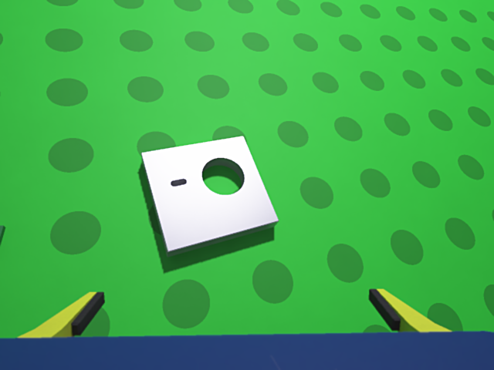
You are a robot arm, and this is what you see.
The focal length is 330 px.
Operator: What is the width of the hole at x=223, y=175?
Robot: Approx. 32 mm.
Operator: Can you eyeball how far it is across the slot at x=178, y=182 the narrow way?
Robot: Approx. 5 mm.
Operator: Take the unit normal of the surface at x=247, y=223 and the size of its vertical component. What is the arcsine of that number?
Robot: Approx. 90°.
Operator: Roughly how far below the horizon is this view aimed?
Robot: Approx. 58°.
